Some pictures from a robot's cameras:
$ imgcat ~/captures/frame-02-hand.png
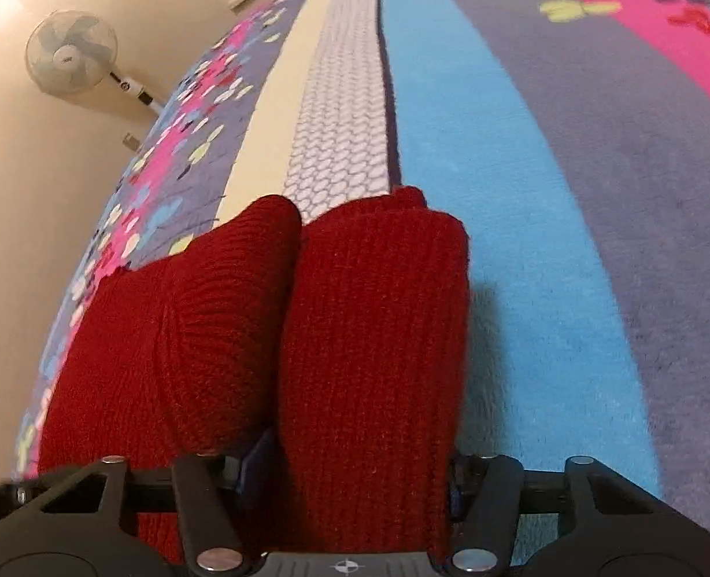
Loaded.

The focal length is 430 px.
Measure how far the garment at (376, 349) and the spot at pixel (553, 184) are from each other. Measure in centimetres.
14.7 centimetres

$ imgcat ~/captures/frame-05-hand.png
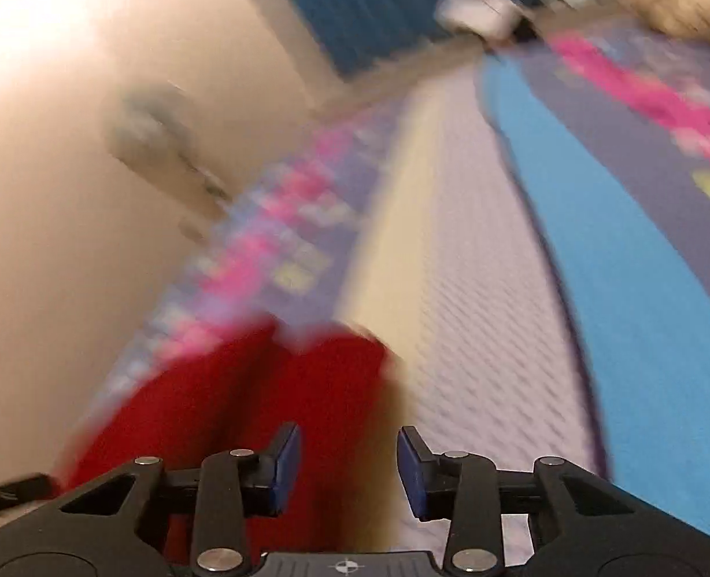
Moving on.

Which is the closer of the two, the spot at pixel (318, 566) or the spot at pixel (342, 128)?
the spot at pixel (318, 566)

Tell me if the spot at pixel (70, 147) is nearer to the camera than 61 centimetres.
no

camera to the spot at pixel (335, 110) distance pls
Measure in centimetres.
186.9 centimetres

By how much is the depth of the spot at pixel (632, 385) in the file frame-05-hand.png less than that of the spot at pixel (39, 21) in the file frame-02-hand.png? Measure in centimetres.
123.5 centimetres

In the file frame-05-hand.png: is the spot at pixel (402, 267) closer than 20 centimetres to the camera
no

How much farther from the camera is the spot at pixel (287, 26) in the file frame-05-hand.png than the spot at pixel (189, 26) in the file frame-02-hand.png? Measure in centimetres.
25.4 centimetres

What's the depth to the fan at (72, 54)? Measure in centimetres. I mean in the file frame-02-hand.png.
137.3 centimetres

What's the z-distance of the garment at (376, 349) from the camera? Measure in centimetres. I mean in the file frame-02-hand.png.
12.9 centimetres

